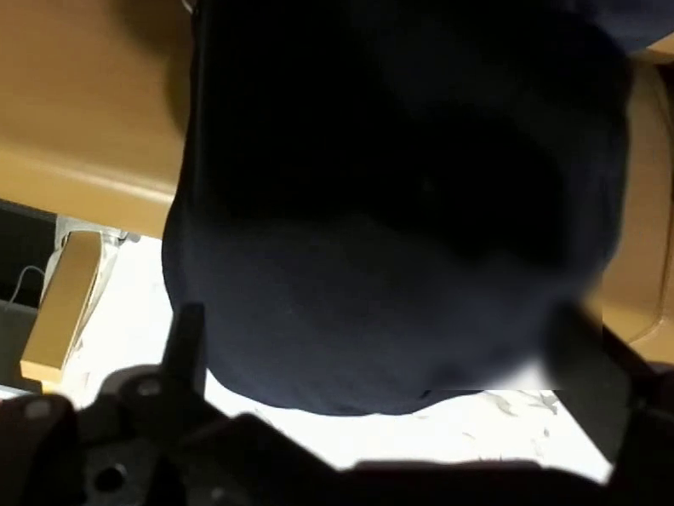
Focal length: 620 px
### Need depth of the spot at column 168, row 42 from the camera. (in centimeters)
Somewhere near 81.8 cm.

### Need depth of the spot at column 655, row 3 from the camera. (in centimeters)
Somewhere near 42.9 cm.

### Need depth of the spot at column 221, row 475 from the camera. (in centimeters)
Somewhere near 8.5 cm.

